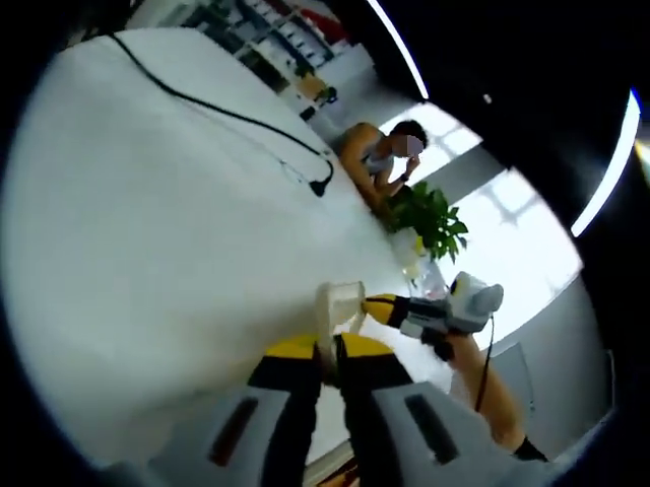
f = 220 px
(1) How far do you reckon the surface at (381,351) is from the surface at (483,146)? Use inches. A rough figure will do.
Solution: 137
(2) How far do you reckon the surface at (475,366) is from the surface at (325,198)? Use inches. A rough figure will do.
Solution: 17
(3) How far do you reckon the surface at (490,314) is from the surface at (431,256)? Use inches. A rough figure will do.
Solution: 31
(4) Order the surface at (431,256) and the surface at (381,351) by distance to the camera: which is closest?
Solution: surface at (381,351)
(5) What depth does the camera see the surface at (483,146) at? Use inches. A rough figure will do.
Solution: 91
(6) how much further back is the surface at (459,258) compared to the surface at (490,314)
Use inches. A rough figure will do.
Solution: 78
